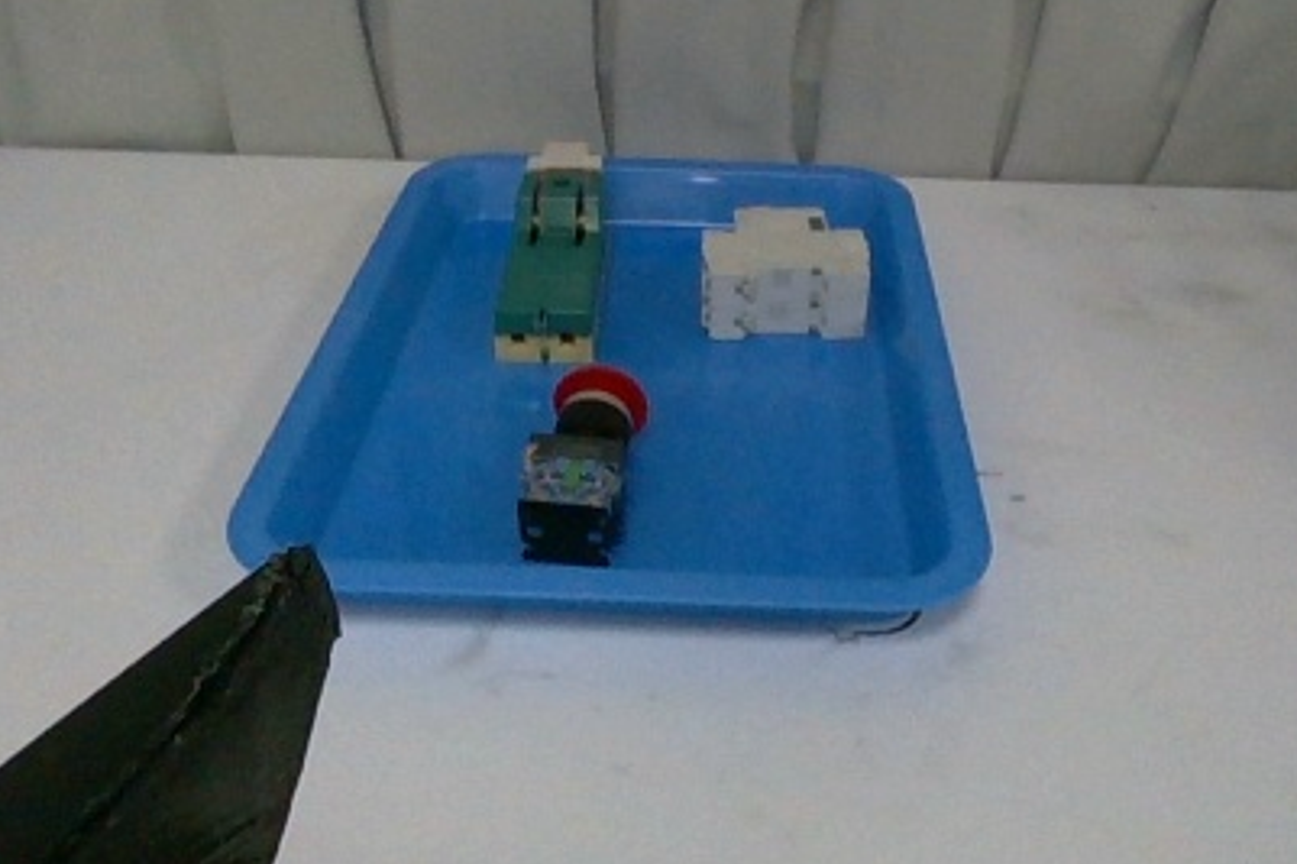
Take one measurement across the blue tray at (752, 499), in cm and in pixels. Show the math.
Actual size ~ 26.1 cm
Edges: (308, 369), (960, 406)
Size in pixels = sqrt((960 - 308)**2 + (406 - 369)**2) = 653 px
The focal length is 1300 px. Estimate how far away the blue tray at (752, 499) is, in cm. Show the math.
Depth = focal length * actual size / size in pixels = 1300 * 26.1 / 653 = 52.0 cm
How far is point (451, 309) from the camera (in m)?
0.619
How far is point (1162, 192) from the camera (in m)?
0.746
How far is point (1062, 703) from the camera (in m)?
0.422
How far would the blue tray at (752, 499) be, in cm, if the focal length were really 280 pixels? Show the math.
Depth = focal length * actual size / size in pixels = 280 * 26.1 / 653 = 11.2 cm
